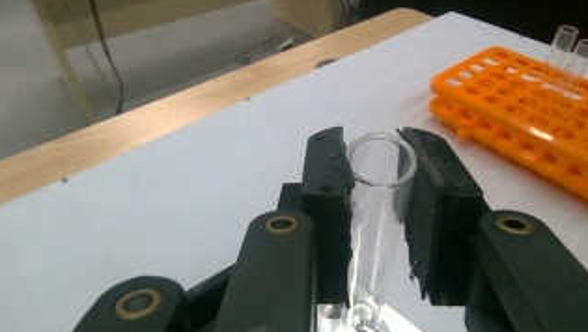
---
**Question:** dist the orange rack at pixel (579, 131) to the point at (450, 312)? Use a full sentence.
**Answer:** The vector from the orange rack at pixel (579, 131) to the point at (450, 312) has a length of 19.4 centimeters.

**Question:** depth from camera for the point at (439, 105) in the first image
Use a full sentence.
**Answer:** Seen from the camera, the point at (439, 105) in the first image lies at a depth of 40.7 centimeters.

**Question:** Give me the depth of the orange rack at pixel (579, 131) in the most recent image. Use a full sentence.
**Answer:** Relative to the camera, the orange rack at pixel (579, 131) in the most recent image sits at a depth of 31.9 centimeters.

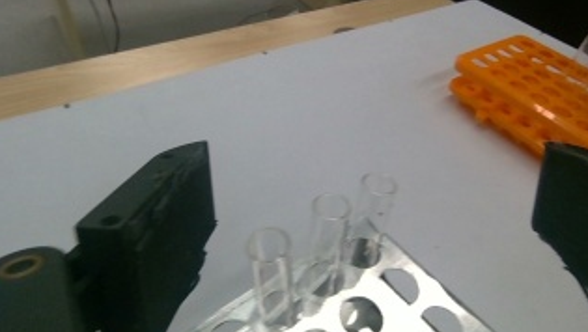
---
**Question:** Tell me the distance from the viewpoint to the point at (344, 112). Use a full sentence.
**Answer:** The estimated depth of the point at (344, 112) from the camera is 38.7 centimeters.

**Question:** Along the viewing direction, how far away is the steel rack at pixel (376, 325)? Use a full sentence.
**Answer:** The distance from the camera to the steel rack at pixel (376, 325) comes out to 16.3 centimeters.

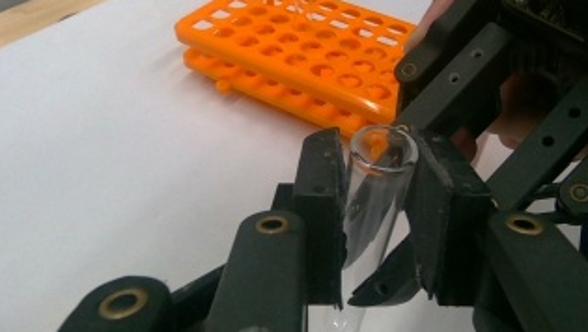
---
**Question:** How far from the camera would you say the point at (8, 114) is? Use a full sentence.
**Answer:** The range from the camera to the point at (8, 114) is 33.1 centimeters.

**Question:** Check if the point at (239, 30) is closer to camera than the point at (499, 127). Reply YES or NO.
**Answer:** NO

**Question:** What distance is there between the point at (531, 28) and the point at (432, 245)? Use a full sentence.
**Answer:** The estimated distance from the point at (432, 245) to the point at (531, 28) is 8.0 centimeters.

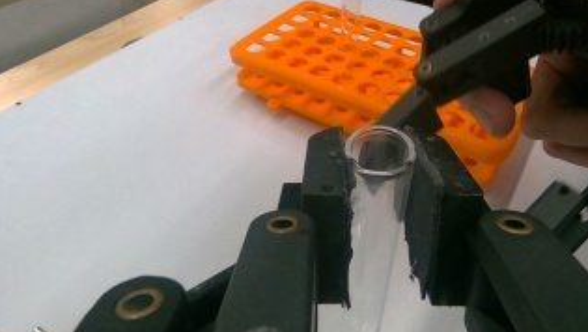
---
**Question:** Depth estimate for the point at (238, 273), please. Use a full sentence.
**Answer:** The photo places the point at (238, 273) at a depth of 6.3 centimeters.

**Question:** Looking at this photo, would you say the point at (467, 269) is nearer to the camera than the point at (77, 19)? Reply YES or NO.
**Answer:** YES

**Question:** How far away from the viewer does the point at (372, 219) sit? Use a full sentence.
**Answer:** Along the camera's viewing axis, the point at (372, 219) is 9.4 centimeters out.

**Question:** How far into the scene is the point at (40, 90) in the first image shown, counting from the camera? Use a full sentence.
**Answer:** Looking through the camera, the point at (40, 90) in the first image shown is about 189.8 centimeters away.

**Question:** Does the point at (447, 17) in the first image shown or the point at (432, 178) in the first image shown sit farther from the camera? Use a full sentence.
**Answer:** Comparing the point at (432, 178) in the first image shown and the point at (447, 17) in the first image shown, the more distant object is the point at (447, 17) in the first image shown.

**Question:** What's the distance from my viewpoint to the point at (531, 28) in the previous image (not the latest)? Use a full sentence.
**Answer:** The camera sees the point at (531, 28) in the previous image (not the latest) at a depth of 11.4 centimeters.

